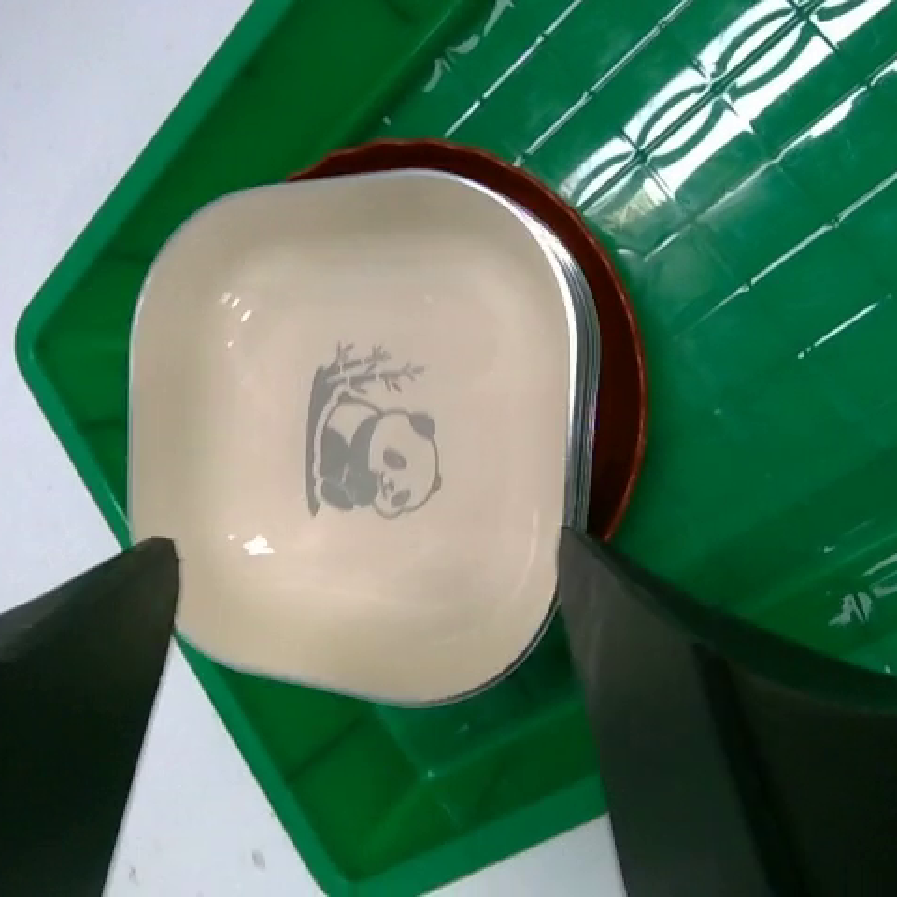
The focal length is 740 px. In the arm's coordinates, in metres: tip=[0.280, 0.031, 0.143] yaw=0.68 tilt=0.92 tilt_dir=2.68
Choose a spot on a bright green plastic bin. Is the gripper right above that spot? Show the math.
Bright green plastic bin: at (774, 159)
Going straight down, the gripper lands at: (495, 505)
Error right in the image ≈ 0.069 m
Error up in the image ≈ 0.098 m
Image right, in the arm's axes = (cos(yaw), sin(yaw)) = (cos(0.68), sin(0.68)) = (0.778, 0.629)
Image up, in the arm's axes = (-sin(yaw), cos(yaw)) = (-0.629, 0.778)
Move = error right × image right + error up × image up = 0.069 × (0.778, 0.629) + 0.098 × (-0.629, 0.778) = (-0.008, 0.120) m
Target = tip + move = (0.280, 0.031) + (-0.008, 0.120) = (0.272, 0.151) m
Length of the move = √((-0.008)² + 0.120²) = 0.120 m
Lined up (within 0.02 m)? 0.120 ≥ 0.02, so no
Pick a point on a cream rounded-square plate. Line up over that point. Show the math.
Cream rounded-square plate: at (359, 363)
Going straight down, the gripper lands at: (495, 505)
Error right in the image ≈ -0.046 m
Error up in the image ≈ 0.043 m
Image right, in the arm's axes = (cos(yaw), sin(yaw)) = (cos(0.68), sin(0.68)) = (0.778, 0.629)
Image up, in the arm's axes = (-sin(yaw), cos(yaw)) = (-0.629, 0.778)
Move = error right × image right + error up × image up = -0.046 × (0.778, 0.629) + 0.043 × (-0.629, 0.778) = (-0.063, 0.005) m
Target = tip + move = (0.280, 0.031) + (-0.063, 0.005) = (0.217, 0.036) m
Length of the move = √((-0.063)² + 0.005²) = 0.063 m
Lined up before the move (within 0.02 m)? 0.063 ≥ 0.02, so no
